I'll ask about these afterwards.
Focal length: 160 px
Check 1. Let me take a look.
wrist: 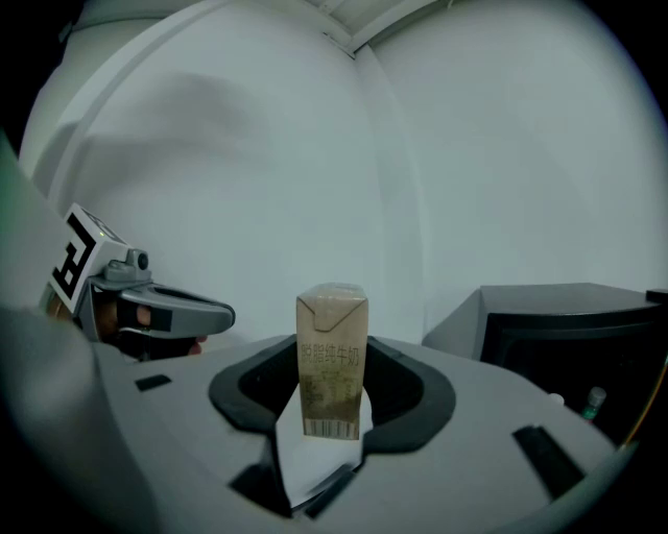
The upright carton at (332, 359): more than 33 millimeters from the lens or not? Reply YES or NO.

YES

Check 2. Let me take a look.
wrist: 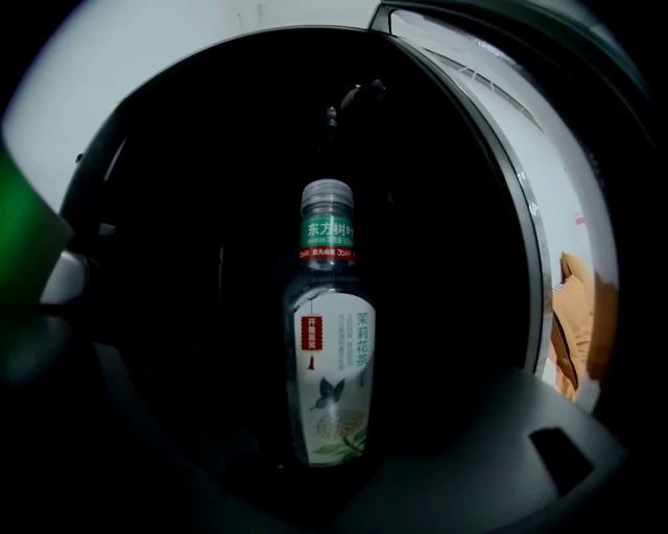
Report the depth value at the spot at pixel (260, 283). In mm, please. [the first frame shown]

roughly 311 millimeters

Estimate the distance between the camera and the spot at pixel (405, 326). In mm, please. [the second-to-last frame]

roughly 512 millimeters

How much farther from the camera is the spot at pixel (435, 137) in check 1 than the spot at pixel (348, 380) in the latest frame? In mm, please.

377 millimeters

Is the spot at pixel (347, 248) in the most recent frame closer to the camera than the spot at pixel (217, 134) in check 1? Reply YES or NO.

YES

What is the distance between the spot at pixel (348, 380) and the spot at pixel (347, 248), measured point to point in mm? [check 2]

roughly 76 millimeters

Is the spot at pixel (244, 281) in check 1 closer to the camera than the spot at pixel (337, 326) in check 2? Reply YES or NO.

NO

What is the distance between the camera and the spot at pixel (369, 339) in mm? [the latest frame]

roughly 84 millimeters

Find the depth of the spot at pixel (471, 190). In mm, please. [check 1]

roughly 395 millimeters

